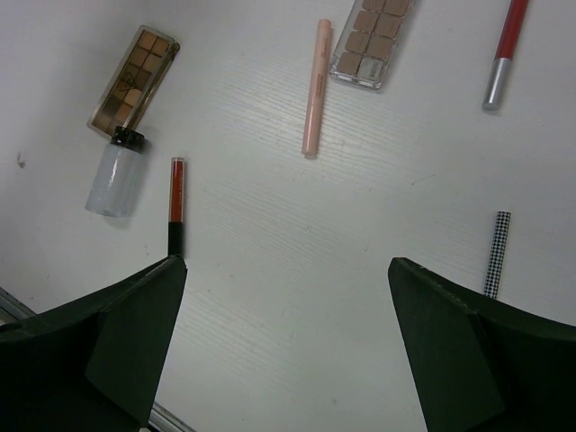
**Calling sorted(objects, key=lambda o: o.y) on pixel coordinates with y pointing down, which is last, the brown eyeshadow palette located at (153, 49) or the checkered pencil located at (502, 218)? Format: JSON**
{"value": "the checkered pencil"}

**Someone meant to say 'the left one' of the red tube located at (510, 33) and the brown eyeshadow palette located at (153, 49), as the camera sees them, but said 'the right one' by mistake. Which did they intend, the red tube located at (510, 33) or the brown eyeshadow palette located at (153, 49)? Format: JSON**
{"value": "the brown eyeshadow palette"}

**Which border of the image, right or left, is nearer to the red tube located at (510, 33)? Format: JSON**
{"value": "right"}

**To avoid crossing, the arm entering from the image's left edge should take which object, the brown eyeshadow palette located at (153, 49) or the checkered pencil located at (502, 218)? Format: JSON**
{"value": "the brown eyeshadow palette"}

